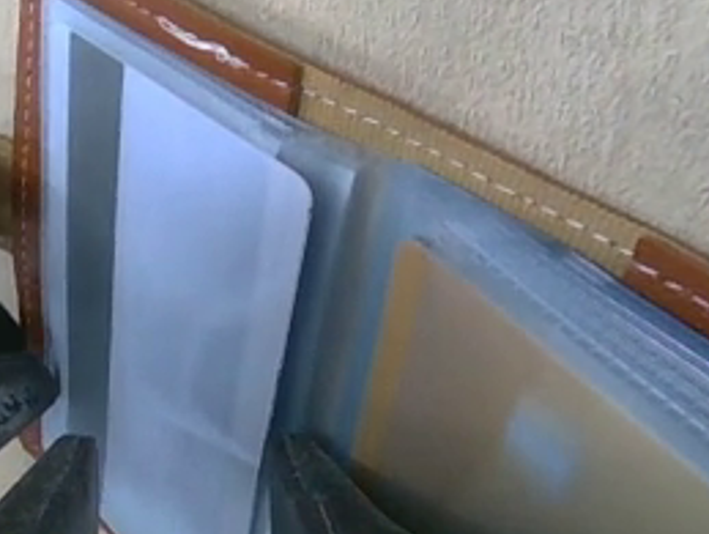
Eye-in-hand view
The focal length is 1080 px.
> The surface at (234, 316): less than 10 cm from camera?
No.
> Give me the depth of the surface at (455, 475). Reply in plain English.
The distance from the camera to the surface at (455, 475) is 13.0 cm.
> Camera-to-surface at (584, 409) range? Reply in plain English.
The estimated depth of the surface at (584, 409) from the camera is 11.4 cm.
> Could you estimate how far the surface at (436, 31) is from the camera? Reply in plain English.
Looking through the camera, the surface at (436, 31) is about 11.9 cm away.
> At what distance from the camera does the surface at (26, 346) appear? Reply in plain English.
The surface at (26, 346) lies at roughly 18.7 cm from the camera.
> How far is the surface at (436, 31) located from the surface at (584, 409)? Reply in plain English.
A straight line from the surface at (436, 31) to the surface at (584, 409) would be 4.3 cm long.
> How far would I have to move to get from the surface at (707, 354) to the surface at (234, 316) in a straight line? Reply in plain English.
Measured in 3D, the distance from the surface at (707, 354) to the surface at (234, 316) is 6.3 cm.
